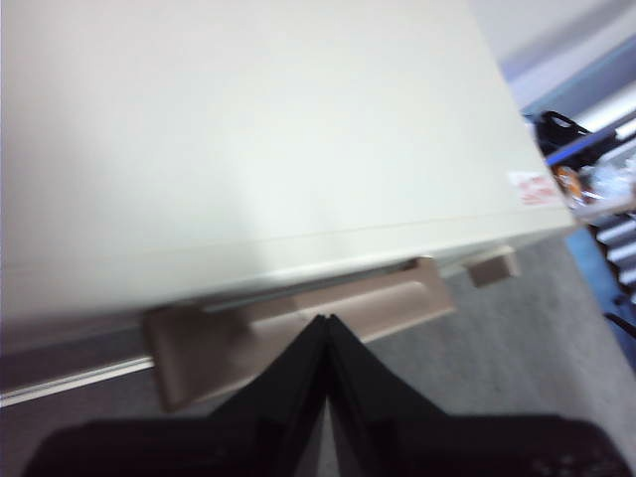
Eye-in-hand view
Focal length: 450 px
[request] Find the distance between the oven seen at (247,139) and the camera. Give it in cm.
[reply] 15.5 centimetres
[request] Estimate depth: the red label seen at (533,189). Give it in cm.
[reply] 27.4 centimetres
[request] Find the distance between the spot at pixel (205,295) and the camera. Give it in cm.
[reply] 13.0 centimetres
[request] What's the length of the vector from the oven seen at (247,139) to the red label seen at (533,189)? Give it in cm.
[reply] 19.3 centimetres
